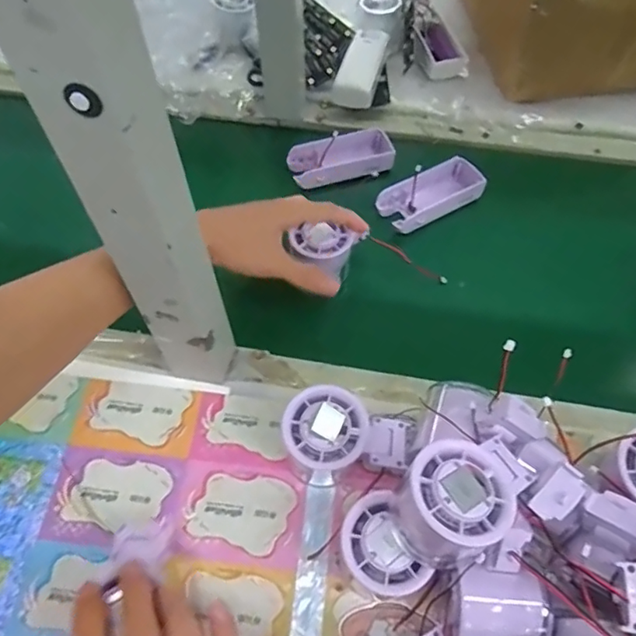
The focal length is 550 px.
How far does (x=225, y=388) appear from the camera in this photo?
1.426ft

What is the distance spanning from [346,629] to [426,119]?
0.520 meters

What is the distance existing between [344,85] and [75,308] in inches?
16.09

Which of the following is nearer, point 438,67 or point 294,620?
point 294,620

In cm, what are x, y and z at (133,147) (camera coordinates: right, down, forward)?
(-8.2, -7.6, 24.3)

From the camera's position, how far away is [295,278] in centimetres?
43.2

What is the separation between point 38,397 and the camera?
1.388ft

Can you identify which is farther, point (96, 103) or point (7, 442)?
point (7, 442)

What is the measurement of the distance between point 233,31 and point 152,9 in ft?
0.305

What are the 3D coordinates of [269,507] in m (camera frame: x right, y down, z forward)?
(-0.035, 0.136, 0.392)

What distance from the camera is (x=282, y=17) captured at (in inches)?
20.84

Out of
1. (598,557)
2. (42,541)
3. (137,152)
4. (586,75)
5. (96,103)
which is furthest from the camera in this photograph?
(586,75)

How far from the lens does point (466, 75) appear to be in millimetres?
650

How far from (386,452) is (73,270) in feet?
0.777

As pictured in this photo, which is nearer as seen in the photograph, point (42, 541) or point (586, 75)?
point (42, 541)

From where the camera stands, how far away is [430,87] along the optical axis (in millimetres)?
646

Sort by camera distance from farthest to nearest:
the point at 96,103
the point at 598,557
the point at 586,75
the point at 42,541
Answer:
the point at 586,75, the point at 42,541, the point at 598,557, the point at 96,103

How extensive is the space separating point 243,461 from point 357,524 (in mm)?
107

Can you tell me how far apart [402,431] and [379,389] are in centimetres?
6.3

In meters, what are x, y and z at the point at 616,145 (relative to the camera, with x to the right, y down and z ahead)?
(0.332, -0.192, 0.605)

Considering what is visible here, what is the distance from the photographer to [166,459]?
0.407 m

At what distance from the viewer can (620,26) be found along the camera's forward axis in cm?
55.9

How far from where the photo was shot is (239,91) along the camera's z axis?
644 mm
